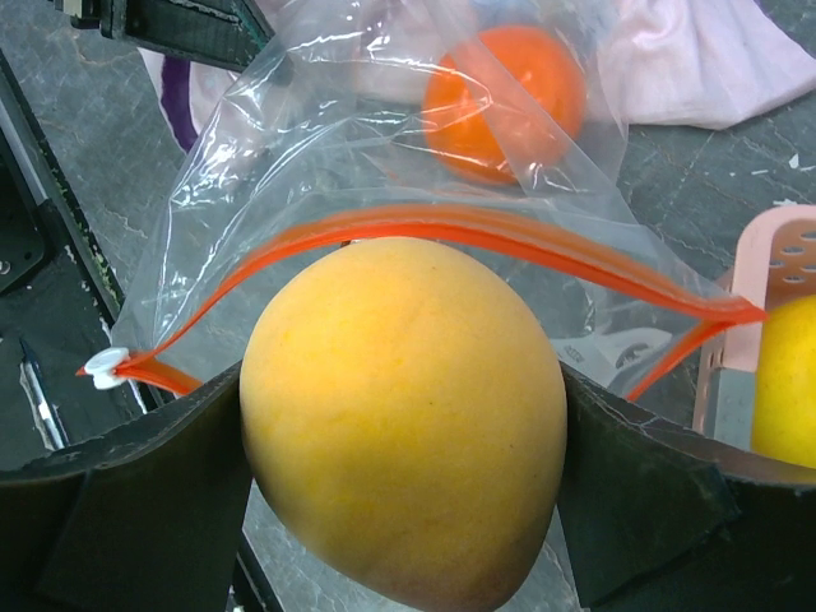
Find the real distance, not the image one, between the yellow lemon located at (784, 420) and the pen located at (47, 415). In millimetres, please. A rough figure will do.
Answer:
~414 mm
